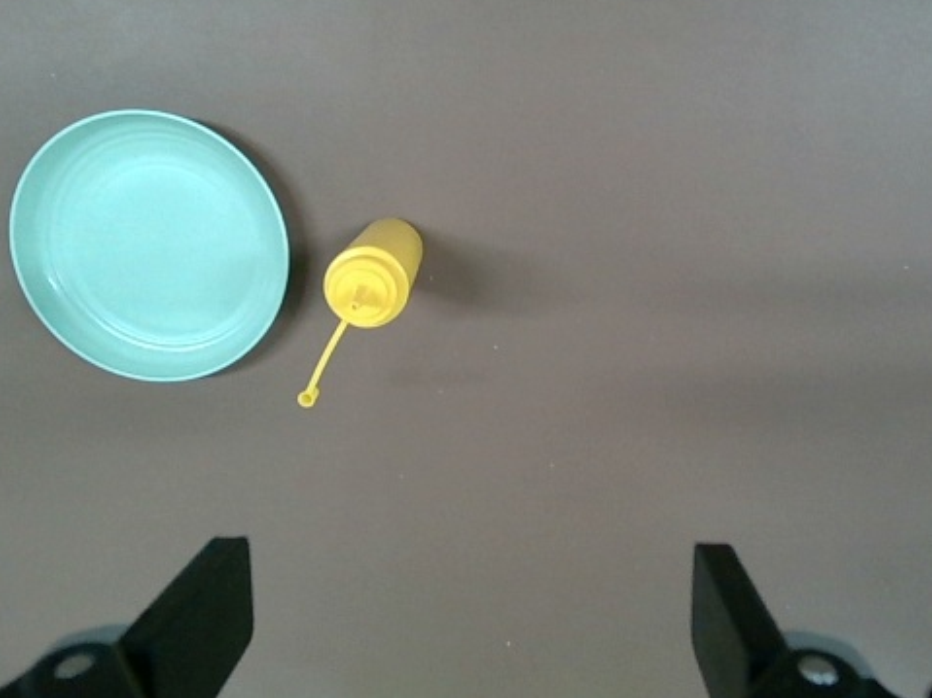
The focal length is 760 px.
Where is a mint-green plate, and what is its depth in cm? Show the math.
Location: (148, 247)
Edges: (10, 245), (286, 245)
Apparent size = 286 - 10 = 276 px
Real size: about 19.8 cm
Distance from the camera = focal length * real size / apparent size = 760 * 19.8 / 276 = 54.5 cm
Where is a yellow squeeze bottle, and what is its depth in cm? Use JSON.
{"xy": [370, 280], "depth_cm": 41.6}
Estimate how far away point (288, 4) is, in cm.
52.4
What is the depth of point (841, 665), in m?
0.103
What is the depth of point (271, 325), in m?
0.579
